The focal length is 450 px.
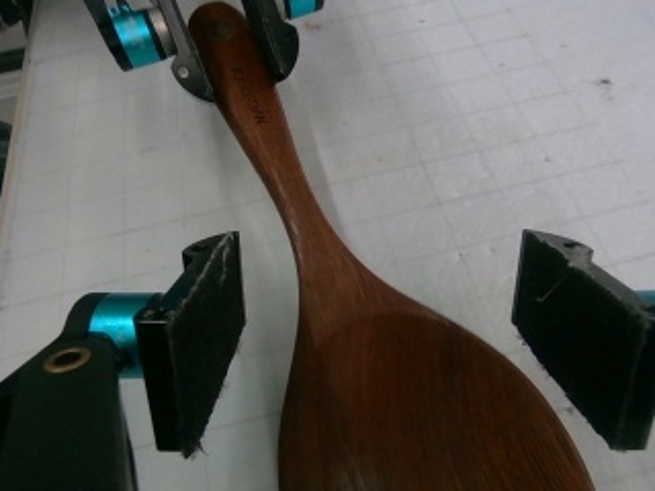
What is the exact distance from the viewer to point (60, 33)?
23.9 centimetres

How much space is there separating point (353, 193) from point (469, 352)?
0.304ft

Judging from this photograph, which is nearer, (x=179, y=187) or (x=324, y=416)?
(x=324, y=416)

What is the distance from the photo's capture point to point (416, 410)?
0.09 meters

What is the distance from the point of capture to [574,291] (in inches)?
3.22

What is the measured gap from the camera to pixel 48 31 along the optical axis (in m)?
0.24

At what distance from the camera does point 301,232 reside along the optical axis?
0.410 feet

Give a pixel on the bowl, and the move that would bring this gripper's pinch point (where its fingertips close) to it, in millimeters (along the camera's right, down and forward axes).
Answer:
[422,408], offset (8, 26, -24)

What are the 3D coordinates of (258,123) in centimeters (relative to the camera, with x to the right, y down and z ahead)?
(-2.2, -3.8, 14.1)

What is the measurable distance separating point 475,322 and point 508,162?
6.8 cm

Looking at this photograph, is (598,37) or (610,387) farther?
(598,37)

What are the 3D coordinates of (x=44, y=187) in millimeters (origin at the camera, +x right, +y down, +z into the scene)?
(-119, -25, 188)

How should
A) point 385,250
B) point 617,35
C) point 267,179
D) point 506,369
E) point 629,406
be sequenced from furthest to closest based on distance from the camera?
point 617,35, point 385,250, point 267,179, point 506,369, point 629,406

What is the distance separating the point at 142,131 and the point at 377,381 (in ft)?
0.53

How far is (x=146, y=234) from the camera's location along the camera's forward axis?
172 millimetres

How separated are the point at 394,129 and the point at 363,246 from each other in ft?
0.19

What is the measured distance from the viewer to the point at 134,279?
6.42 inches

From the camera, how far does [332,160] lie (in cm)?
18.1

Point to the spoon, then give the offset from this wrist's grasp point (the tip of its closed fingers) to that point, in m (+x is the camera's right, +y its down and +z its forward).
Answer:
[228, 48], offset (-0.044, -0.072, 0.037)
